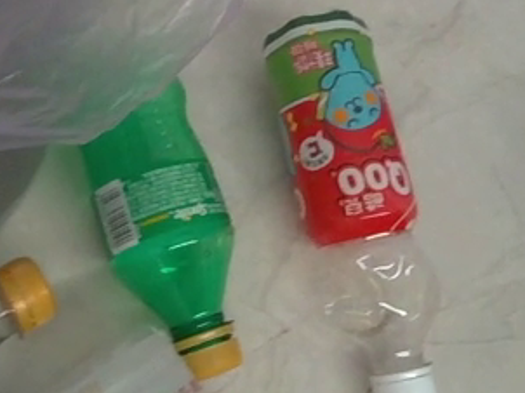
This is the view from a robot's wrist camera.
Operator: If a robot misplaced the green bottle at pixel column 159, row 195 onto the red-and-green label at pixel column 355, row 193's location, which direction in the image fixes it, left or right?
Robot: left
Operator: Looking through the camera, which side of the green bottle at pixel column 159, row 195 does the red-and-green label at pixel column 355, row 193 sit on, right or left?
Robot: right
